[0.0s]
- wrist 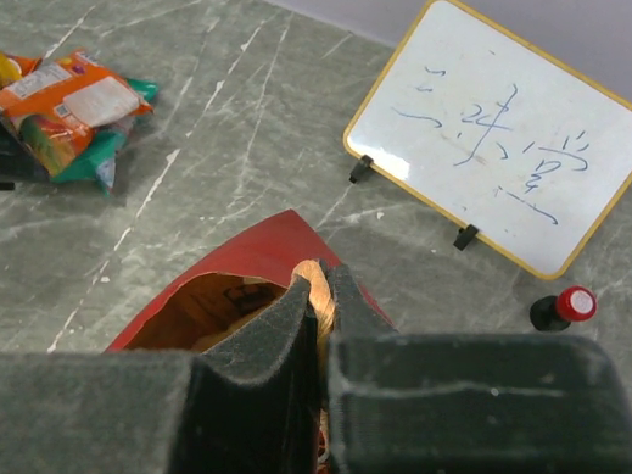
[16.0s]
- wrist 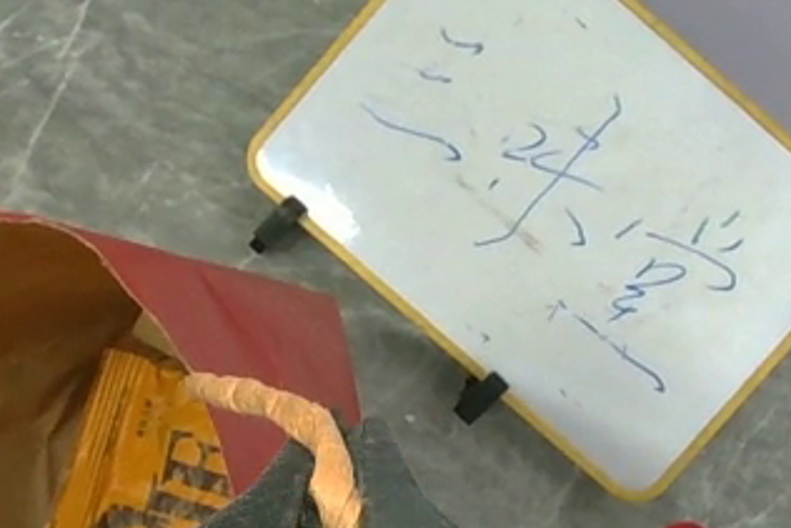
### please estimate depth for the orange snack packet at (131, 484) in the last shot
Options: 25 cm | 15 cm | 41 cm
41 cm

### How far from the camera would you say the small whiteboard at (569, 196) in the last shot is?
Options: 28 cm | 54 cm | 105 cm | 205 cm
54 cm

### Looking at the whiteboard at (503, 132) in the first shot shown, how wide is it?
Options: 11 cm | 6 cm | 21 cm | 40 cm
21 cm

